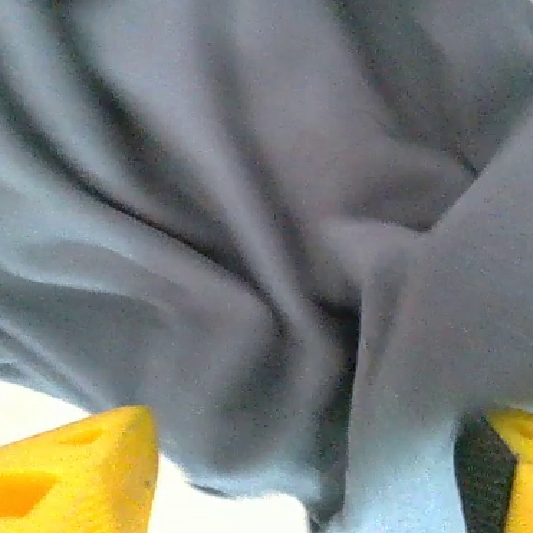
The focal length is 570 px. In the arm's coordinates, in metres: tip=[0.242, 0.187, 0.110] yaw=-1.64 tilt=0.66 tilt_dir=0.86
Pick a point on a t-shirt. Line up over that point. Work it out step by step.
T-shirt: at (276, 193)
Spot straight below the gripper: (479, 305)
Offset right in the picture ≈ -0.039 m
Offset up in the picture ≈ 0.038 m
Picture right, in the arm's axes = (cos(yaw), sin(yaw)) = (cos(-1.64), sin(-1.64)) = (-0.069, -0.998)
Picture up, in the arm's axes = (-sin(yaw), cos(yaw)) = (0.998, -0.069)
Move = offset right × picture right + offset up × picture up = -0.039 × (-0.069, -0.998) + 0.038 × (0.998, -0.069) = (0.041, 0.036) m
Target = tip + move = (0.242, 0.187) + (0.041, 0.036) = (0.283, 0.223) m
Distance to move = √(0.041² + 0.036²) = 0.055 m
Already lined up (within 0.02 m)? 0.055 ≥ 0.02, so no
